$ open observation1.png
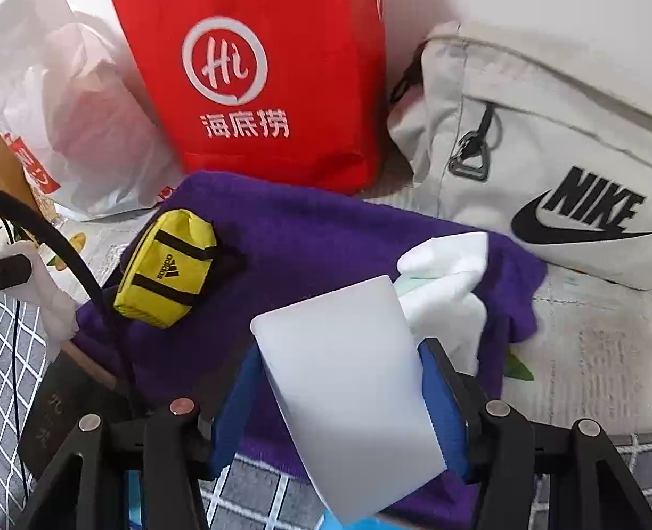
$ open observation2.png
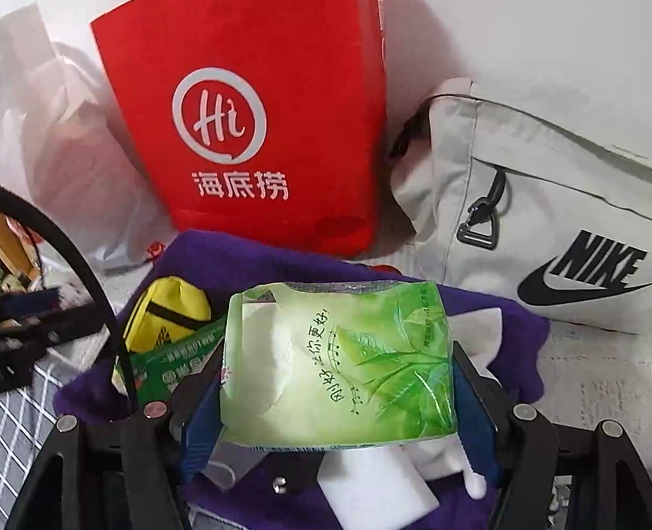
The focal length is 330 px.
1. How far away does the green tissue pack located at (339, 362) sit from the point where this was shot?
95 mm.
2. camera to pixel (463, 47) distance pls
251 mm.
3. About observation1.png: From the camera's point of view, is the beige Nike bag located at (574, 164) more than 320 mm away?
No.
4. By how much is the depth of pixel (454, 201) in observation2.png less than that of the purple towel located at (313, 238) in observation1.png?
54 mm.
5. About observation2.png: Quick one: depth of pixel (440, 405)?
89 mm.
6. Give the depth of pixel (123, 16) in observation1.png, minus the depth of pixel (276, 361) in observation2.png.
102 mm.
